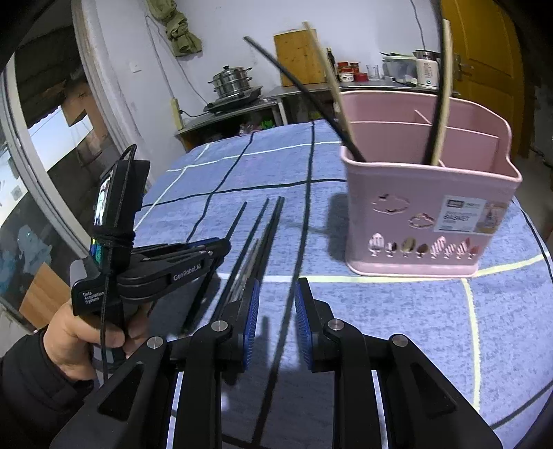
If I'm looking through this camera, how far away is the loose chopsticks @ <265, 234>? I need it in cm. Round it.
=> 25 centimetres.
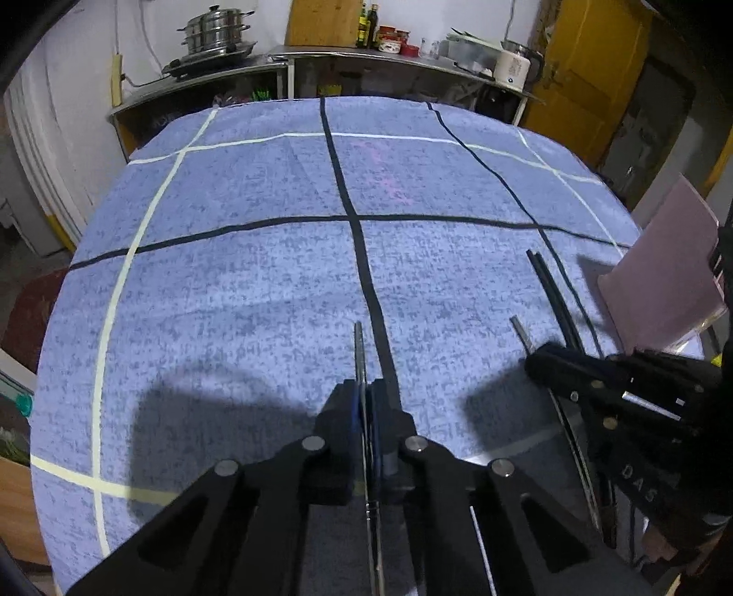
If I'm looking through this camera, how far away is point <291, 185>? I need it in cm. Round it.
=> 20 centimetres.
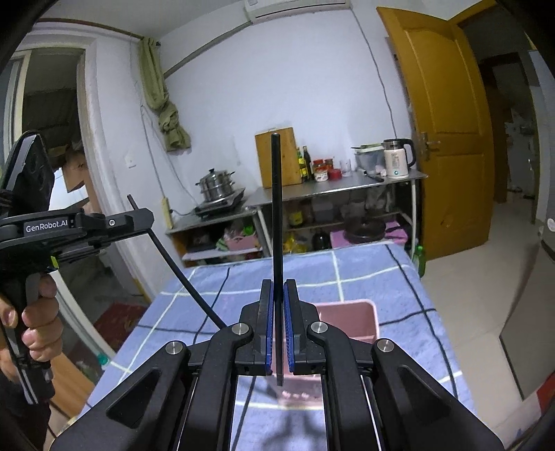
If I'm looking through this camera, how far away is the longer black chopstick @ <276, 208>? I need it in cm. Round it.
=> 11 centimetres.
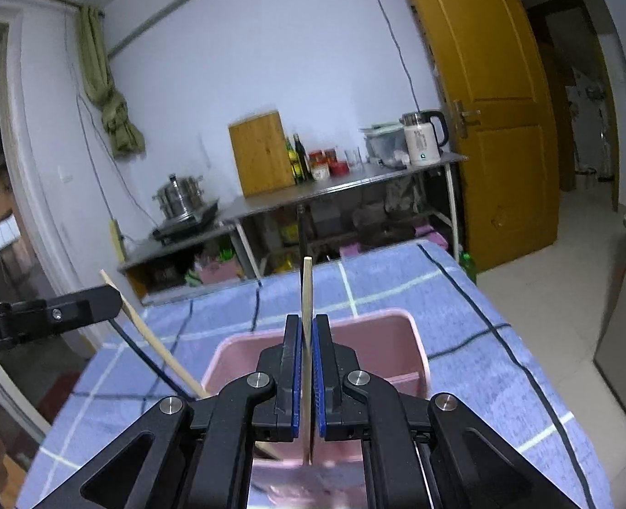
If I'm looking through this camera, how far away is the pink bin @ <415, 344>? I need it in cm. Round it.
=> 16 centimetres.
